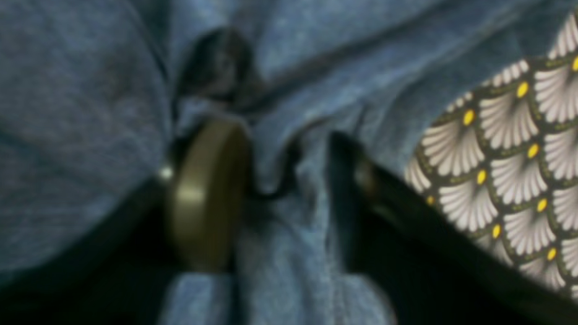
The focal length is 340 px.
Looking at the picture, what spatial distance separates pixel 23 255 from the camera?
10.4 centimetres

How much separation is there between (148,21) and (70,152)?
45 mm

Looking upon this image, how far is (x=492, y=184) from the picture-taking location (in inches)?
6.12

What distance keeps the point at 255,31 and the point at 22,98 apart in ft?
0.225

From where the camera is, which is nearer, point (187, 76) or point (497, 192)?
point (187, 76)

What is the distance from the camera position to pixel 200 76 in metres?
0.101

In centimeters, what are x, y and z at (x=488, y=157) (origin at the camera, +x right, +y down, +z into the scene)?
(8.8, -0.2, 15.2)

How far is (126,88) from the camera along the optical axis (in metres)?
0.098

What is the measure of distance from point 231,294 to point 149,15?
9.1 centimetres

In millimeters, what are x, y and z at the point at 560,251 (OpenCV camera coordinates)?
(137, 45, 172)

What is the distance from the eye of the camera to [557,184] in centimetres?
16.2

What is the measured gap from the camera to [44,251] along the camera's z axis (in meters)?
0.105

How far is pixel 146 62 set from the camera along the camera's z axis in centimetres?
9.8

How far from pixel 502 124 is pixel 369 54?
3.19 inches

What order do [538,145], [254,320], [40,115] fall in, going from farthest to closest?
[538,145] → [254,320] → [40,115]

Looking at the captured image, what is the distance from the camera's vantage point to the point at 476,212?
15.7 cm

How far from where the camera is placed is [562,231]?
0.557 feet

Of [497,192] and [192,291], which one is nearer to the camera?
[192,291]

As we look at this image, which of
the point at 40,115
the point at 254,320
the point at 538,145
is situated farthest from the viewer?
the point at 538,145

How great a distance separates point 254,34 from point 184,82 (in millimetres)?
25

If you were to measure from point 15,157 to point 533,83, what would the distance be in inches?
7.66

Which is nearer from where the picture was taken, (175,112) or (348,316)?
(175,112)

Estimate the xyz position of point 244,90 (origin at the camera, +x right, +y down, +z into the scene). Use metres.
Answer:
(-0.014, -0.022, 0.104)
